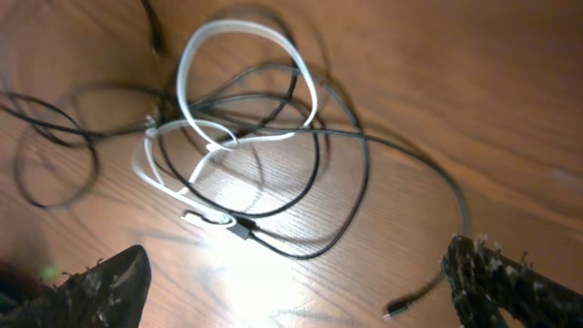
What's the additional depth of point 60,108 compared with point 425,184? Answer: 73 mm.
What's the range from the camera to point 496,54? Answer: Approximately 253 mm.
From the camera, how far is point 531,302? Answer: Estimated at 63 mm.
For my depth test, please say which of point 441,107 and point 229,125 is the farther object. Answer: Point 229,125 is more distant.
Depth reading at point 285,79? Answer: It's about 295 mm away.
How far from point 531,302 is point 285,79? Answer: Close to 265 mm.
